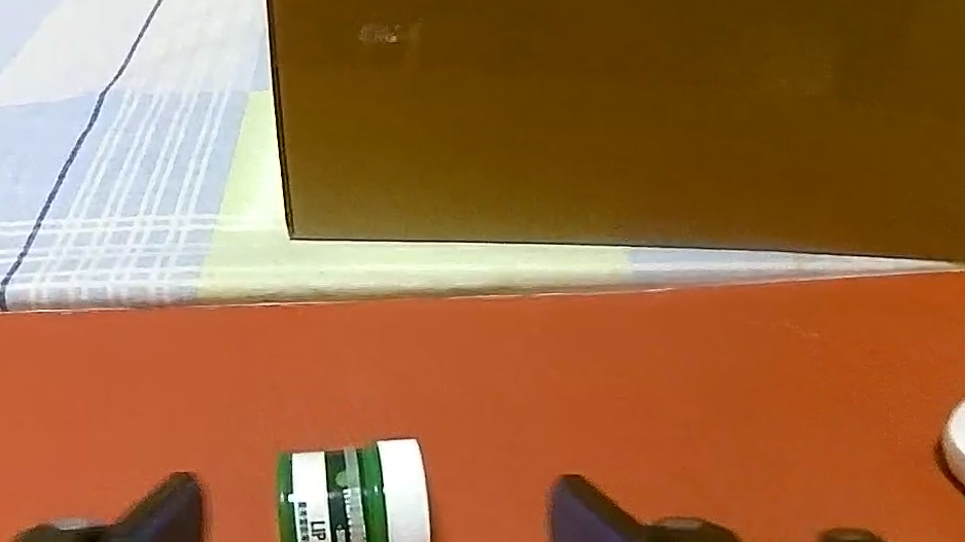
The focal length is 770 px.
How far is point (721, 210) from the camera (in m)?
0.253
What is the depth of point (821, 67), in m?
0.209
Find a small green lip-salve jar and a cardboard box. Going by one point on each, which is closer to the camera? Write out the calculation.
Small green lip-salve jar: at (351, 511), depth ≈ 16.0 cm
Cardboard box: at (540, 20), depth ≈ 20.6 cm
Depths: 16.0 < 20.6
Closer: small green lip-salve jar
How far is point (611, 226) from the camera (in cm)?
26.0
